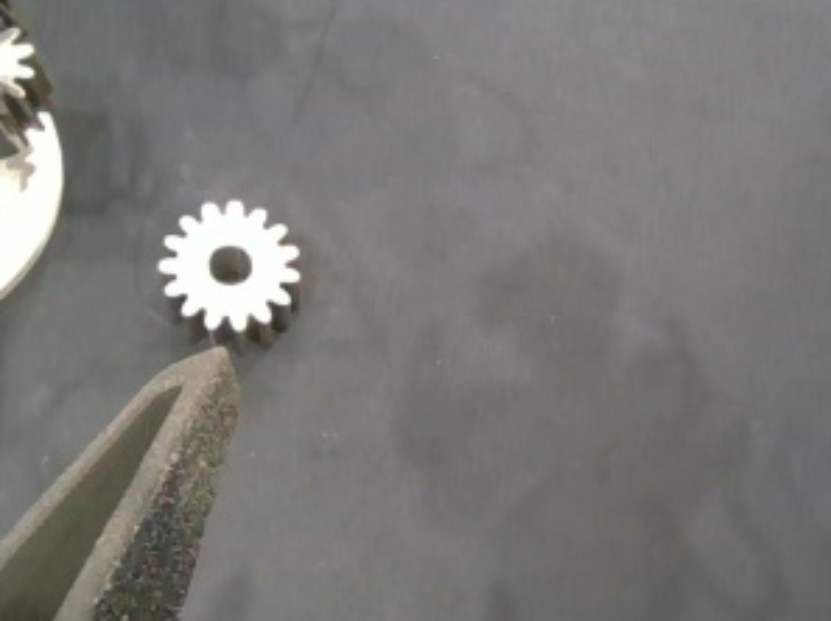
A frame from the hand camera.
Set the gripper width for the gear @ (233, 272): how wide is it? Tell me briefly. roughly 47 mm
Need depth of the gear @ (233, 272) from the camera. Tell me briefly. 351 mm.
